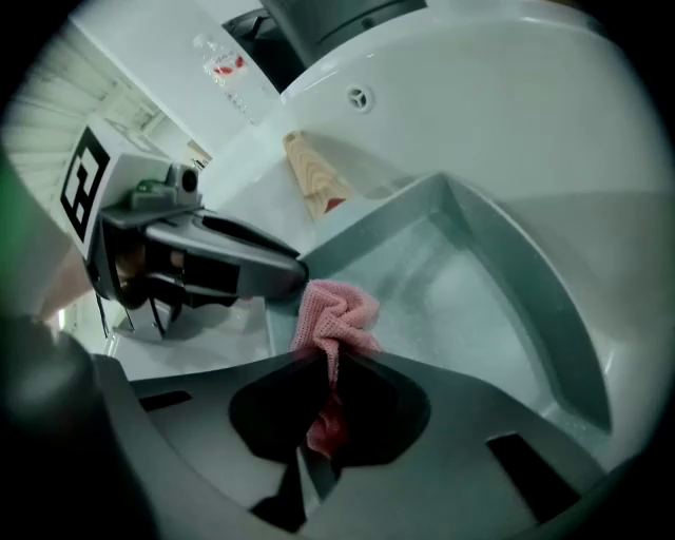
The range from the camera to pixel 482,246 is 9.1 cm.
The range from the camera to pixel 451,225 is 10.9 cm.
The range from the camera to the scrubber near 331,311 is 10.4 cm.
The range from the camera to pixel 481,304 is 8.1 cm.
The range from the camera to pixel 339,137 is 14.4 cm.
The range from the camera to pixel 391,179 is 13.9 cm.
